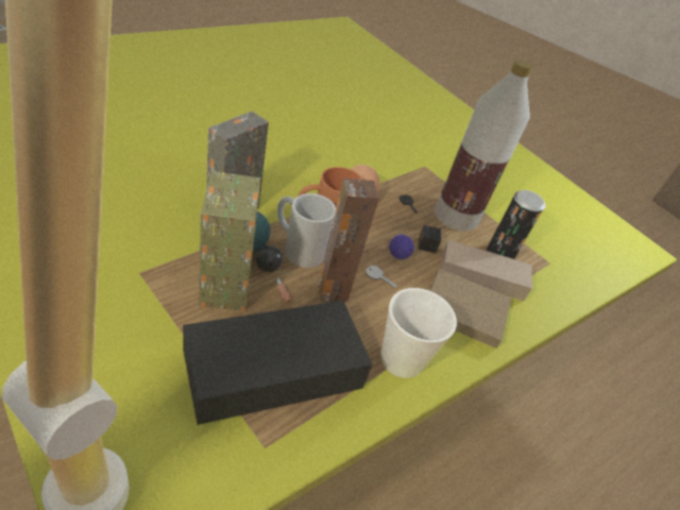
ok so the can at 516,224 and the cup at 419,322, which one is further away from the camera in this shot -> can
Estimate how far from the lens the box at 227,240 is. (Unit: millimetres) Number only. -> 697
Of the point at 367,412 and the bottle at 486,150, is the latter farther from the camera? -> Yes.
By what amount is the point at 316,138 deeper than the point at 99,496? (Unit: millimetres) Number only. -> 612
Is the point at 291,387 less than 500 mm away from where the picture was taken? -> No.
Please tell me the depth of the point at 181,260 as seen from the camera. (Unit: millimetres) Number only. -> 840
